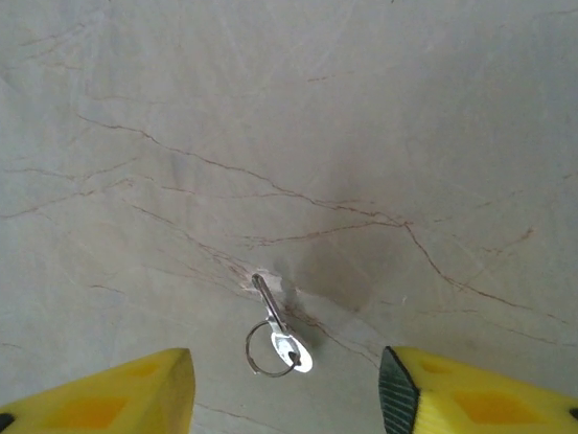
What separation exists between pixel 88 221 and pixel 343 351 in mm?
95

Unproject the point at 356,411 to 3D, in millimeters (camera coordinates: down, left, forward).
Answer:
(53, -18, 112)

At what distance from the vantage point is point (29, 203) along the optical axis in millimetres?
152

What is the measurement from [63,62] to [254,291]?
0.092 m

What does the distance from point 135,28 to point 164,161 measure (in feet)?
0.120

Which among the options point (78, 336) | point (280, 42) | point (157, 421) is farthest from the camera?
point (78, 336)

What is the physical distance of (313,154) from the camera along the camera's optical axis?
9.7cm

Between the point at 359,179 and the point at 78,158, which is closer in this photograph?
the point at 359,179

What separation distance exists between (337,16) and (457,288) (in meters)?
0.064

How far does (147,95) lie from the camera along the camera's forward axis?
114 mm

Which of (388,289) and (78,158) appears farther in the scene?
(78,158)

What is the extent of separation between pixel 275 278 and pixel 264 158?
3.3cm

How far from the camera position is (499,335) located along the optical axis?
0.295 feet

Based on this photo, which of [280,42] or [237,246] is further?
[237,246]

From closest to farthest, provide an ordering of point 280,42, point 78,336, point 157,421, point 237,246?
point 157,421 → point 280,42 → point 237,246 → point 78,336

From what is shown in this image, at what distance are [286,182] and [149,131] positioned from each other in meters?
0.045

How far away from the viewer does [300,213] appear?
103mm

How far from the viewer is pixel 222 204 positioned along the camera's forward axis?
0.113 m

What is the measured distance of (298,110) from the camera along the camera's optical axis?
0.315 ft

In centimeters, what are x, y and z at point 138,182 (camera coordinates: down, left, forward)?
(-1.1, 4.6, 12.4)

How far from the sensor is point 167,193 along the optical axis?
120 mm

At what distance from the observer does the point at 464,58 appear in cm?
7.9

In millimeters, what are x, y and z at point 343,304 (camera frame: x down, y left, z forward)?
(22, -14, 105)
